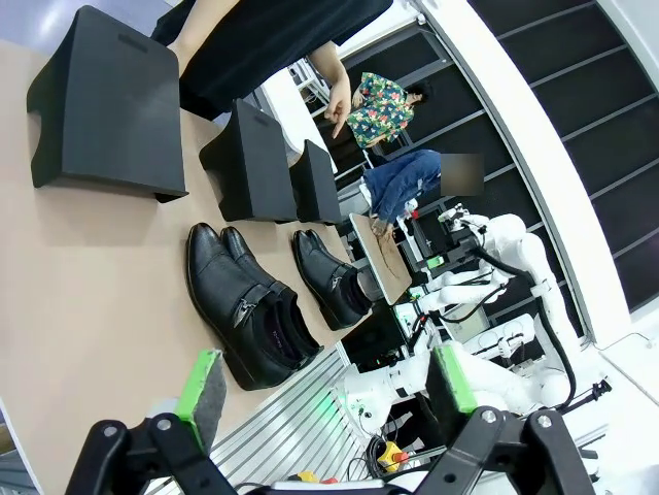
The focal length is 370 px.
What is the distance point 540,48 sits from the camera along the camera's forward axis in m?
3.844

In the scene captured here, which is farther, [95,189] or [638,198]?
[638,198]

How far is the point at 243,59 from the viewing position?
75.2cm

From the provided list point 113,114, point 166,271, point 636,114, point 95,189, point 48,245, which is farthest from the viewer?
point 636,114

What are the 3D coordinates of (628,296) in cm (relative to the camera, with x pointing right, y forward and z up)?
(411.7, 394.0, -59.3)

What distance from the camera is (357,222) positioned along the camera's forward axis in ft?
7.573

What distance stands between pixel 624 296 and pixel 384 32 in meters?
4.979

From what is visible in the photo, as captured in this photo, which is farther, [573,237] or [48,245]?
[573,237]

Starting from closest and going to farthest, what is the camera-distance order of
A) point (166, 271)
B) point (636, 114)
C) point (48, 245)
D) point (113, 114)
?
point (48, 245), point (113, 114), point (166, 271), point (636, 114)

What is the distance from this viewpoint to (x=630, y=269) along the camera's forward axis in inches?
153.28

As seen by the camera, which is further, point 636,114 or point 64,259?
point 636,114

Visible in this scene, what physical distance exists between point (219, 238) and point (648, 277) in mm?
5597

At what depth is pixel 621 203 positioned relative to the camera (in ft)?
12.530

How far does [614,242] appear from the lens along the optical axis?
392.9 cm

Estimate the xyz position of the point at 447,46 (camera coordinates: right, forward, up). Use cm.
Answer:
(163.2, 444.4, 284.5)

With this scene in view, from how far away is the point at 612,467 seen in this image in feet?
6.097

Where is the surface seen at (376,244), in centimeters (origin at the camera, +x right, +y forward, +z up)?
(30.7, 242.2, 5.5)

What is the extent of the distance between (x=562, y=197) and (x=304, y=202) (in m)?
4.324

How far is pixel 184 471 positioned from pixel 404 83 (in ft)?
17.759

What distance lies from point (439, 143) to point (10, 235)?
5.017 meters

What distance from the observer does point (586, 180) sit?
12.962 feet

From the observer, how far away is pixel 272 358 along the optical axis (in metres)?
0.496

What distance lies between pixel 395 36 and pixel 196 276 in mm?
5362
